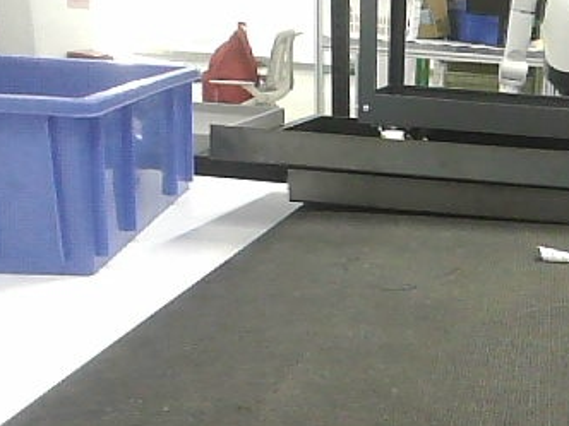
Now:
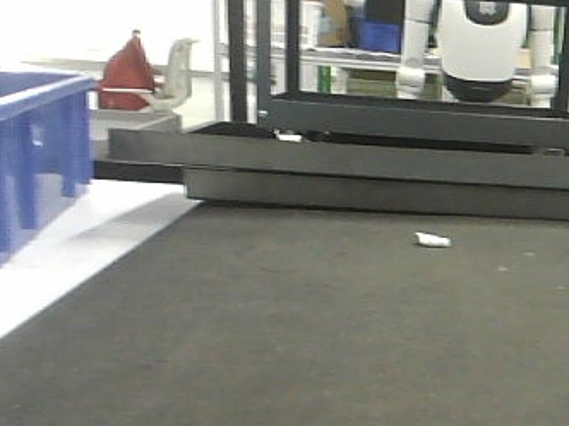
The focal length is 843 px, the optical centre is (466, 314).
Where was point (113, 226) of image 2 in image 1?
[214, 228]
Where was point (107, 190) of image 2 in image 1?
[208, 188]
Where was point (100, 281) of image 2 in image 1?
[197, 294]
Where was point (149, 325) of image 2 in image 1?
[248, 350]
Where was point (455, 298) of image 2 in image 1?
out of view
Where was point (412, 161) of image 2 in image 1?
[529, 164]
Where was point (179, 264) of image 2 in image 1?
[280, 275]
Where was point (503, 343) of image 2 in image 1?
out of view
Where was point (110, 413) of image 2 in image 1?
out of view
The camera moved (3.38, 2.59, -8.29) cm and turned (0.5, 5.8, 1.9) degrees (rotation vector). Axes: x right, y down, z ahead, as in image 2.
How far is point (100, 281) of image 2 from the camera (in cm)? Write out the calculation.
In image 1: (197, 294)
Lens distortion: small
With the camera's turn undone = (197, 294) rotated by (-0.5, -5.8, -1.9) degrees = (99, 311)
Parallax in y = 311 - 281 = 30 px
Pixels from centre = 311 - 314 = -3 px
Depth = (focal length · move down - pixels from centre · move ahead) / parallax = (843 · 2.59 - (-3) · (-8.29)) / 30 = (2183.37 - 24.87) / 30 = 2158.5 / 30 = 72.0 cm
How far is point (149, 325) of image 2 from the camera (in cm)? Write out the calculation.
In image 1: (248, 350)
Lens distortion: small
With the camera's turn undone = (248, 350) rotated by (-0.5, -5.8, -1.9) degrees = (156, 368)
Parallax in y = 368 - 325 = 43 px
Pixels from centre = 368 - 314 = 54 px
Depth = (focal length · move down - pixels from centre · move ahead) / parallax = (843 · 2.59 - 54 · (-8.29)) / 43 = (2183.37 - (-447.66)) / 43 = 2631.03 / 43 = 61.2 cm
